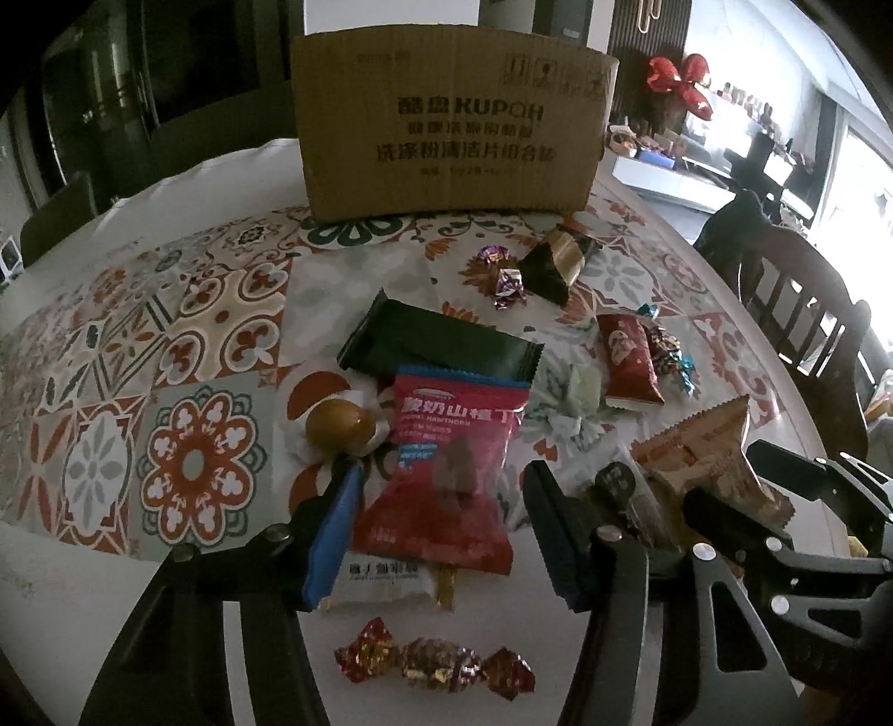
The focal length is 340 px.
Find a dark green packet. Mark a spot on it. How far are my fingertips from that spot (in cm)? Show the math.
Where the fingertips would meet: pixel (441, 469), depth ≈ 13.1 cm
Dark green packet: pixel (436, 347), depth ≈ 16.0 cm
Forward = object depth - fingertip depth = 16.0 - 13.1 = 2.9 cm
Right of the fingertips ≈ -0.3 cm
Down from the fingertips ≈ -5.0 cm
Straight-line distance = sqrt(forward^2 + right^2 + down^2) = sqrt(2.9^2 + (-0.3)^2 + (-5.0)^2) = 5.8 cm
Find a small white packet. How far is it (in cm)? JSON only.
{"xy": [385, 581], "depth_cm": 10.3}
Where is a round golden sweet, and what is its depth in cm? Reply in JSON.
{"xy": [339, 428], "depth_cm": 13.2}
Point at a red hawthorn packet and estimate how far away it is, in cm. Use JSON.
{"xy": [447, 475], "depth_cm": 11.4}
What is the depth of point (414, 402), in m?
0.135
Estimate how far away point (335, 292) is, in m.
0.195
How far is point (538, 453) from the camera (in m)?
0.143
